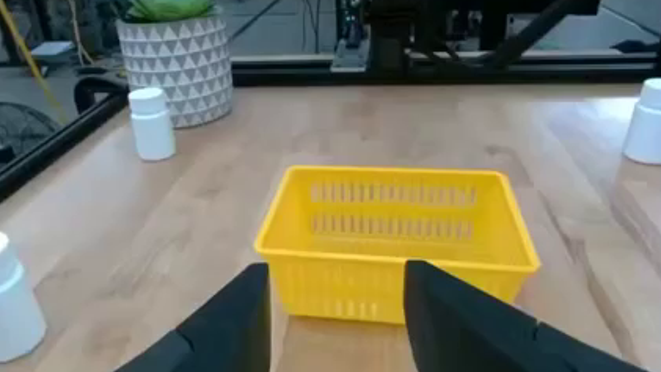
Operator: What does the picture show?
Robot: A yellow plastic basket sits in front of a black gripper, with three white bottles and a potted plant around it.
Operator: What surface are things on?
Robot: A light wooden tabletop
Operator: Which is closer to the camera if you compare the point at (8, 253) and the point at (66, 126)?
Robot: the point at (8, 253)
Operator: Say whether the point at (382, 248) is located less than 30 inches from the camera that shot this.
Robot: yes
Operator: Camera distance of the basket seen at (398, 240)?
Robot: 14.9 inches
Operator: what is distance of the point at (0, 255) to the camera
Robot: 10.6 inches
